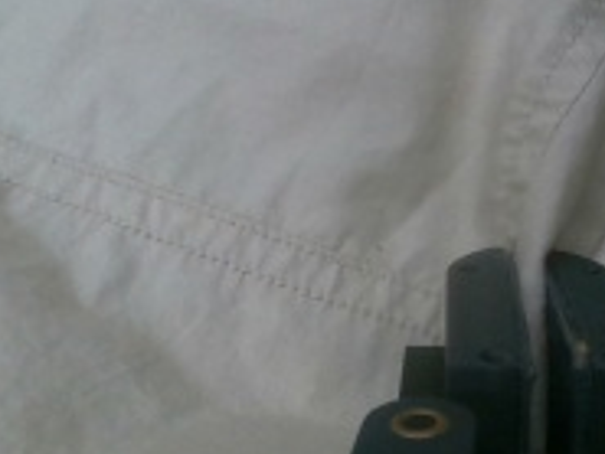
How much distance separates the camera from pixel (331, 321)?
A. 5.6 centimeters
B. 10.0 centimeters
B. 10.0 centimeters
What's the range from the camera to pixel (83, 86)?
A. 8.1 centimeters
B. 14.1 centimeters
B. 14.1 centimeters
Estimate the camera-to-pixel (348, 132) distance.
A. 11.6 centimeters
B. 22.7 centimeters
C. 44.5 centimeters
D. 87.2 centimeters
A. 11.6 centimeters
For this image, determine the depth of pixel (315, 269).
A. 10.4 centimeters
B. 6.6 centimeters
A. 10.4 centimeters
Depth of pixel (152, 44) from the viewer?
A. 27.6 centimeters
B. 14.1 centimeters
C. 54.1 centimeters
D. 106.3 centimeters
B. 14.1 centimeters
